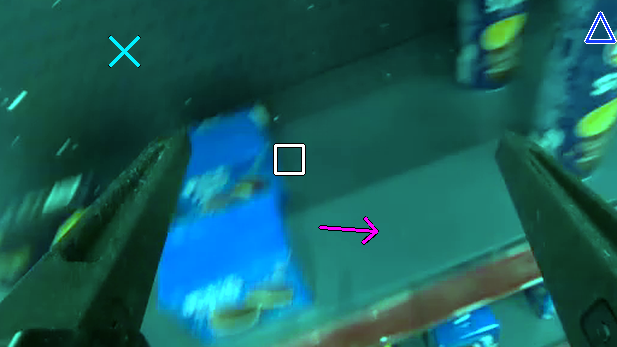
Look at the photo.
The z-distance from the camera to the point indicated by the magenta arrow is 0.39 meters.
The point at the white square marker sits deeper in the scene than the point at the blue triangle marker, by 0.21 meters.
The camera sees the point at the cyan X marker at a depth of 0.41 meters.
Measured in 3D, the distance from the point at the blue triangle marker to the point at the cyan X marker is 0.42 meters.
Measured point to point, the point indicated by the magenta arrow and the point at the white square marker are 0.15 meters apart.
